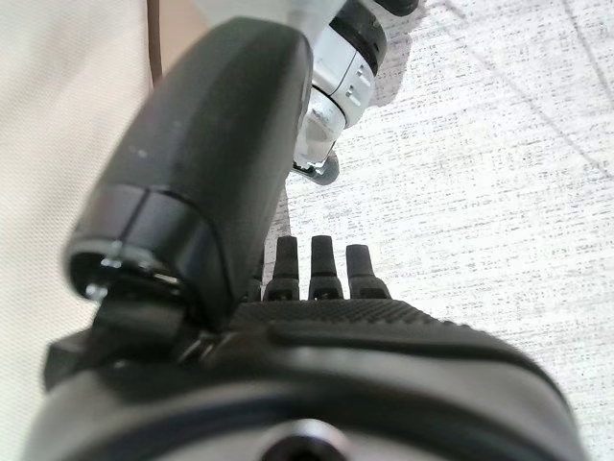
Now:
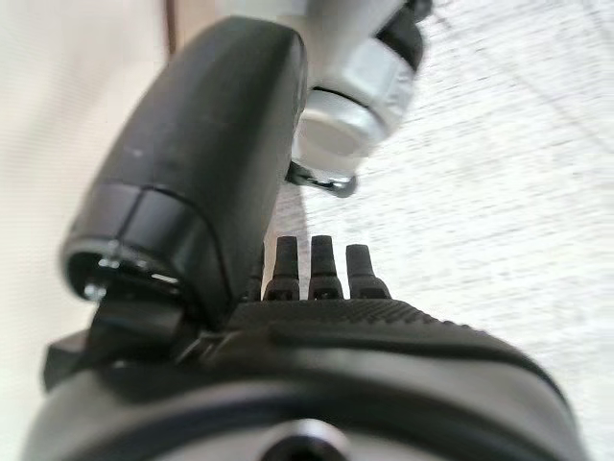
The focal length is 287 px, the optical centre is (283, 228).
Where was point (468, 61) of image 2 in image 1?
[448, 59]
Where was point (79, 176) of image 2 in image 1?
[57, 142]
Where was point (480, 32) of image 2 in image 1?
[461, 30]
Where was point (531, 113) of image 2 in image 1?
[504, 112]
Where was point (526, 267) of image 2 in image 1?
[491, 259]
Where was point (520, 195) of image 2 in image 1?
[490, 190]
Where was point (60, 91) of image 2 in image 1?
[43, 58]
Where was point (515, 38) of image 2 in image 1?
[494, 39]
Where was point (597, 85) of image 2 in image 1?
[569, 88]
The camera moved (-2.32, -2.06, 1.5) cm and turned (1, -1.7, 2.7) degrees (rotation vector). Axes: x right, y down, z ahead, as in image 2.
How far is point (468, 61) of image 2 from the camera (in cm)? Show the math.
Match in image 1: (448, 59)
Lens distortion: small
Corrected for the turn = (448, 59) rotated by (-1, 1.7, -2.7) degrees = (450, 55)
Parallax in x = 450 - 468 = -18 px
Pixels from centre = 450 - 283 = 167 px
Depth = (focal length * move right - pixels from centre * move ahead) / parallax = (287 * (-2.32) - 167 * 1.5) / (-18) = (-665.84 - 250.5) / (-18) = -916.34 / (-18) = 50.9 cm
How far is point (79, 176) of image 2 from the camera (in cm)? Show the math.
Match in image 1: (57, 142)
Lens distortion: small
Corrected for the turn = (57, 142) rotated by (-1, 1.7, -2.7) degrees = (68, 160)
Parallax in y = 160 - 176 = -16 px
Pixels from centre = 160 - 228 = -68 px
Depth = (focal length * move down - pixels from centre * move ahead) / parallax = (287 * (-2.06) - (-68) * 1.5) / (-16) = (-591.22 - (-102)) / (-16) = -489.22 / (-16) = 30.6 cm
